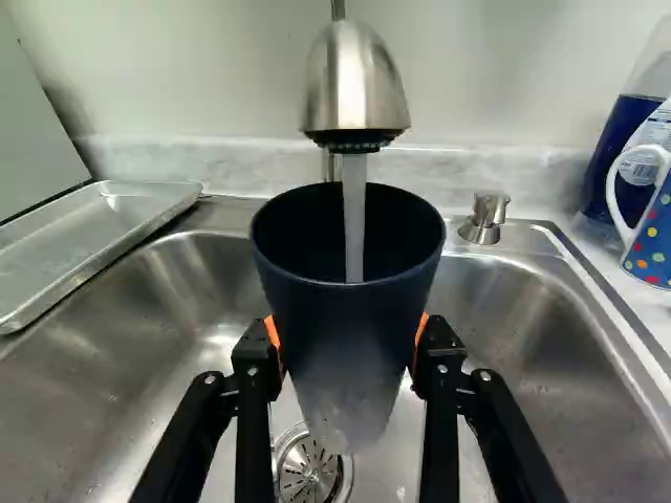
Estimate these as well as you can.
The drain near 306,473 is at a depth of 325 millimetres.
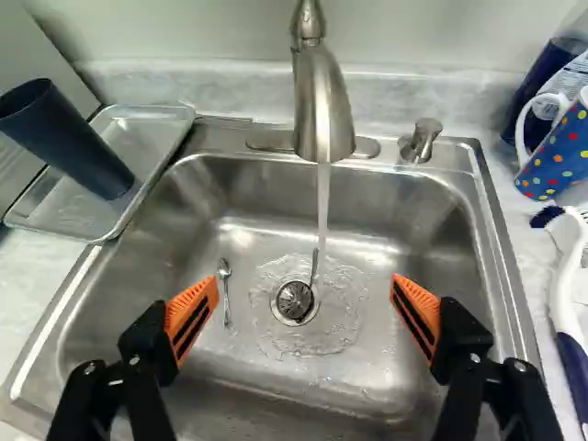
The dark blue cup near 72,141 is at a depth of 294 millimetres.
